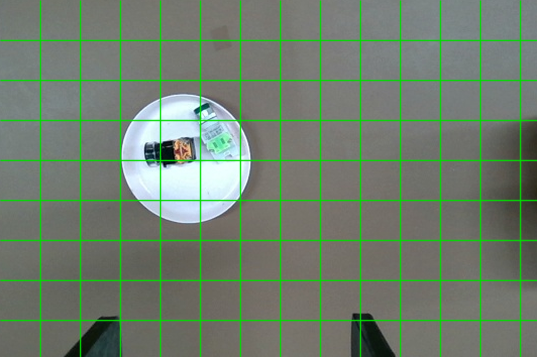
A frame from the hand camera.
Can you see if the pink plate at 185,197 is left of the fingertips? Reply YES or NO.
YES
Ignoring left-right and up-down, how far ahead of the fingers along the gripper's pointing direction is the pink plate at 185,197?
41.8 centimetres
